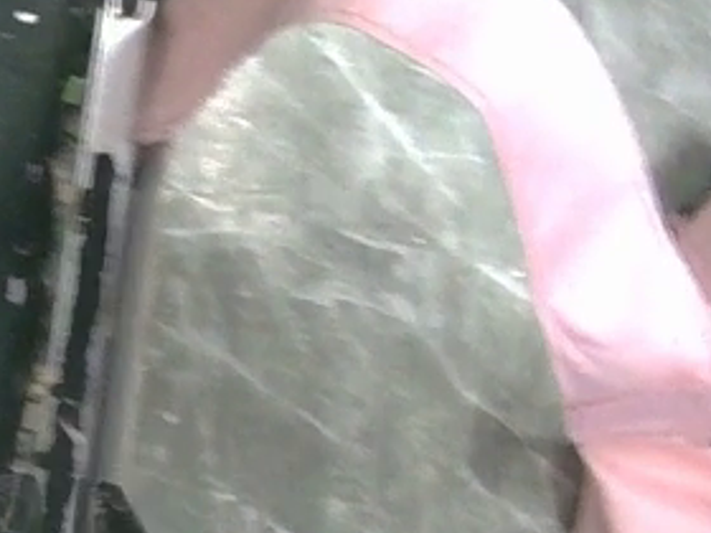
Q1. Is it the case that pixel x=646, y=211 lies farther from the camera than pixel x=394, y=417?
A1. No

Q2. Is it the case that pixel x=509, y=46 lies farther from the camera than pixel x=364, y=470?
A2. No

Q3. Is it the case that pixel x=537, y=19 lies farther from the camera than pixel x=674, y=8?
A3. No

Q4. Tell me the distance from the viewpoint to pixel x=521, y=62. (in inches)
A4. 6.9

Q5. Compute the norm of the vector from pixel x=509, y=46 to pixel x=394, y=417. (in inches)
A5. 4.1

